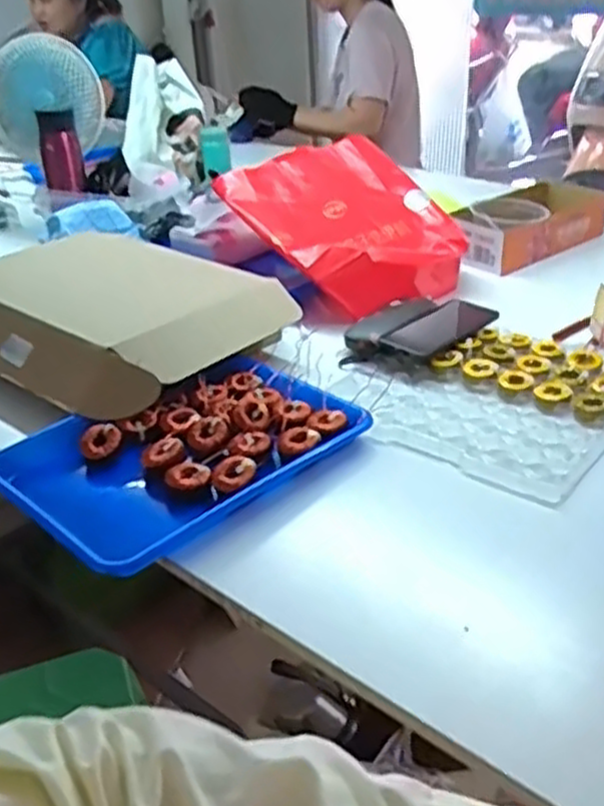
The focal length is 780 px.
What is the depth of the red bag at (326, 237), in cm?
116.3
